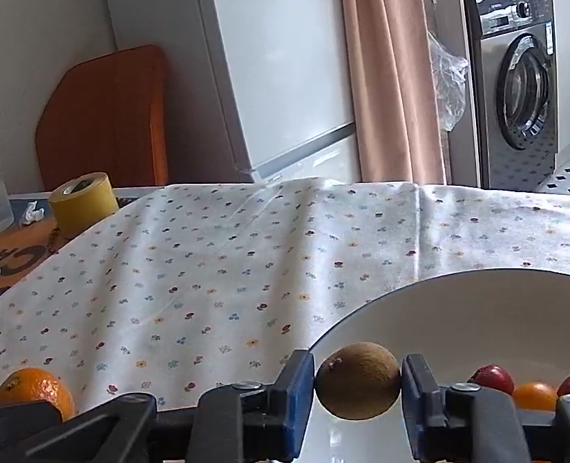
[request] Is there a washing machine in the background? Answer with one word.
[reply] Yes
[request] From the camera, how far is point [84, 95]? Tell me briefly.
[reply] Depth: 124 cm.
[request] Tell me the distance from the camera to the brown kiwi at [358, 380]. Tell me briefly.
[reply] I'd say 12 cm.
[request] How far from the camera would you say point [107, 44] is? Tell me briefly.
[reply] I'd estimate 134 cm.
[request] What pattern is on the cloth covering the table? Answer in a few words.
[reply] Small scattered spots on white
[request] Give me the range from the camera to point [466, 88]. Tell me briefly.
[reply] Around 150 cm.
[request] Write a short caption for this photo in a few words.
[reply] Gripper holding a fruit above a table
